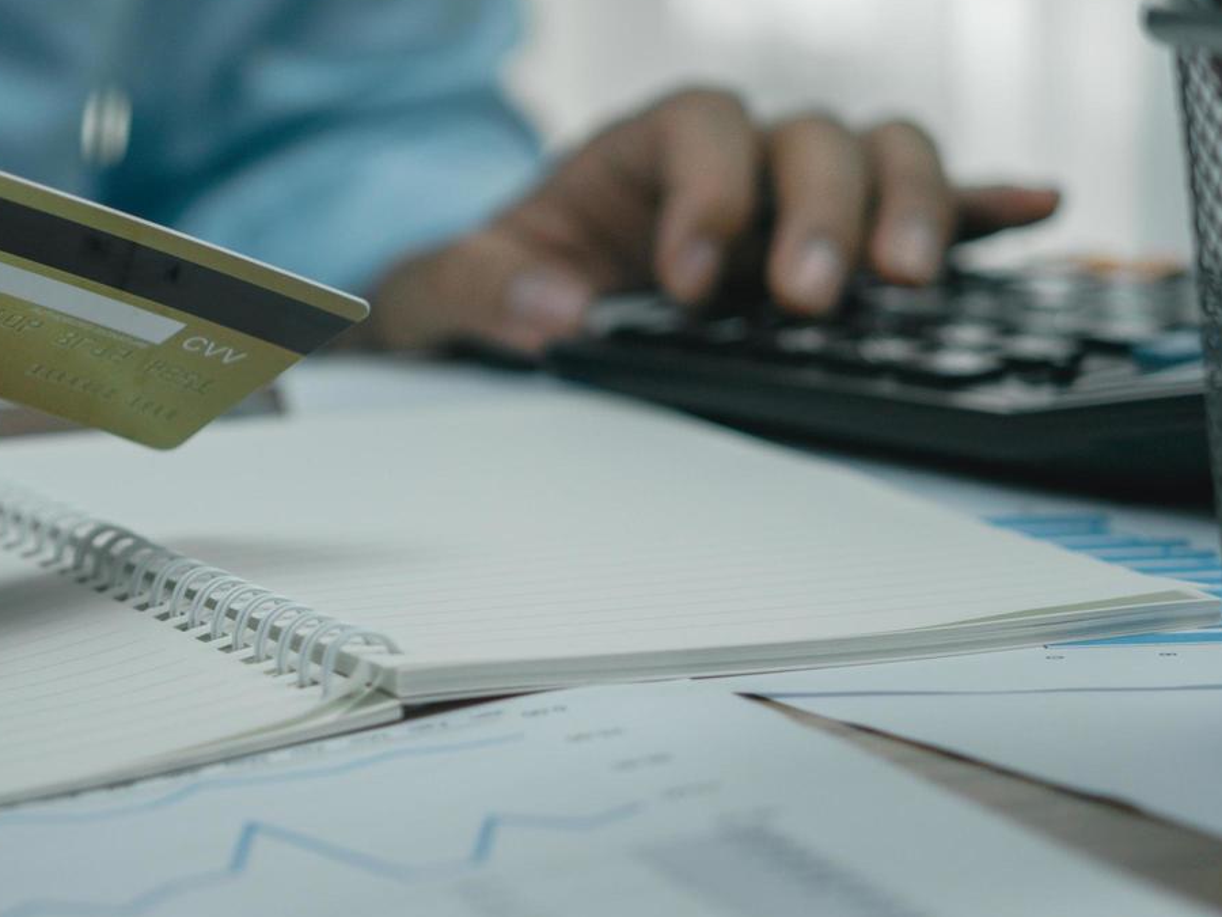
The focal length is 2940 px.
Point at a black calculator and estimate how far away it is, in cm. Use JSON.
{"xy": [945, 371], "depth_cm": 56.8}
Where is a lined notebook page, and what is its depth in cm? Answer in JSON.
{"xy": [572, 534], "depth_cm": 49.3}
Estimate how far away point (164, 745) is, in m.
0.39
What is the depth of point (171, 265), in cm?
42.7
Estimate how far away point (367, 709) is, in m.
0.40
